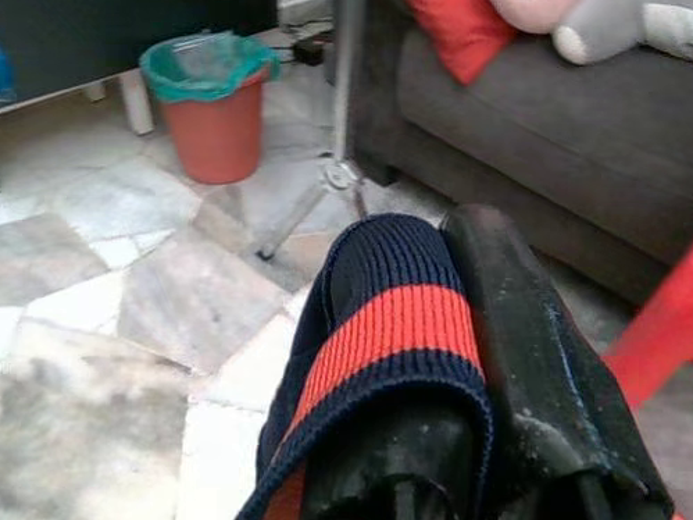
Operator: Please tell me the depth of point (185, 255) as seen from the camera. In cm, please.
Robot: 114.8 cm
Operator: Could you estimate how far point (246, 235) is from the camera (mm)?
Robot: 1203 mm
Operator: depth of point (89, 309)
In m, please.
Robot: 1.035 m
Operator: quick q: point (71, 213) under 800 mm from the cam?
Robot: nope
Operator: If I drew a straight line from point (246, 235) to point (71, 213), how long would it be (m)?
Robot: 0.378 m
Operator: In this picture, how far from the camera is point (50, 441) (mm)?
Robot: 850 mm
